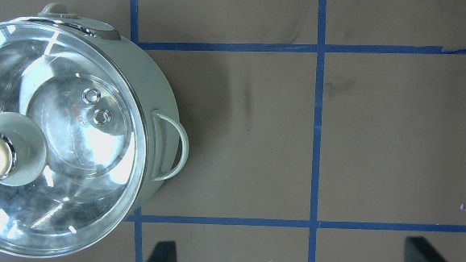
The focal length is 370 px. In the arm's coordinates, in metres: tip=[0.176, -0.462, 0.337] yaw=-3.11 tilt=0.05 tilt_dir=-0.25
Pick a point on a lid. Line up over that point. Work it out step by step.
Lid: at (72, 149)
Where the gripper would land: (283, 132)
Error right in the image: about -0.253 m
Error up in the image: about -0.010 m
Image right, in the arm's axes = (cos(yaw), sin(yaw)) = (cos(-3.11), sin(-3.11)) = (-1.000, -0.032)
Image up, in the arm's axes = (-sin(yaw), cos(yaw)) = (0.032, -1.000)
Move = error right * image right + error up * image up = -0.253 * (-1.000, -0.032) + (-0.010) * (0.032, -1.000) = (0.253, 0.018) m
New position = tip + move = (0.176, -0.462) + (0.253, 0.018) = (0.429, -0.444) m
Length of the move = sqrt(0.253^2 + 0.018^2) = 0.254 m
Lined up before moving (within 0.02 m)? 0.254 >= 0.02, so no
